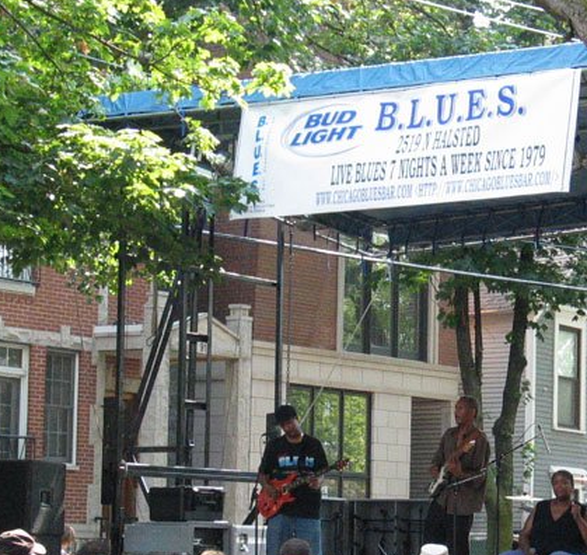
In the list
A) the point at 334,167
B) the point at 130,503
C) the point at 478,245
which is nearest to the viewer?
the point at 334,167

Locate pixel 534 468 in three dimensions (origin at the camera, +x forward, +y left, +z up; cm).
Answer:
(3289, -508, -403)

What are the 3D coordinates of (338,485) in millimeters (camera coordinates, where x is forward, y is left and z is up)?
(29297, -837, -3894)

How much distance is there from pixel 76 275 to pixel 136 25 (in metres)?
10.6

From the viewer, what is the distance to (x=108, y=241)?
52.3ft

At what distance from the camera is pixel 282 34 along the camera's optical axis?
805 inches

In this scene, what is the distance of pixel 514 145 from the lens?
13.3 m

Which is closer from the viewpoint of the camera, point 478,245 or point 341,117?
point 341,117

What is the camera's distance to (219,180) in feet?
48.3

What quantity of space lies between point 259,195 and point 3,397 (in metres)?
11.8

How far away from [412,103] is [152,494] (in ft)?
14.7

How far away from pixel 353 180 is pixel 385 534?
4.89 meters

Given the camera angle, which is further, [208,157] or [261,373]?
[261,373]

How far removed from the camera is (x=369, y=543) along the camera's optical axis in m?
17.4

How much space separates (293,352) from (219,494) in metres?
13.2

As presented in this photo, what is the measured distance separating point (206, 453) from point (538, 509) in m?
3.60

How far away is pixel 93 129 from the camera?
47.5 ft

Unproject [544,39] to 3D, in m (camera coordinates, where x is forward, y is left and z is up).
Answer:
(23.99, -3.83, 3.62)

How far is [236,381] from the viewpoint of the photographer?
2725 cm

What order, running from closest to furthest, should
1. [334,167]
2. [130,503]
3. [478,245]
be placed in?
1. [334,167]
2. [478,245]
3. [130,503]

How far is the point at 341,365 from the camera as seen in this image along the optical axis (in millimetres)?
29448

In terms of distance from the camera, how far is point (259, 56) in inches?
779

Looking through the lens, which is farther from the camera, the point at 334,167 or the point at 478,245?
the point at 478,245
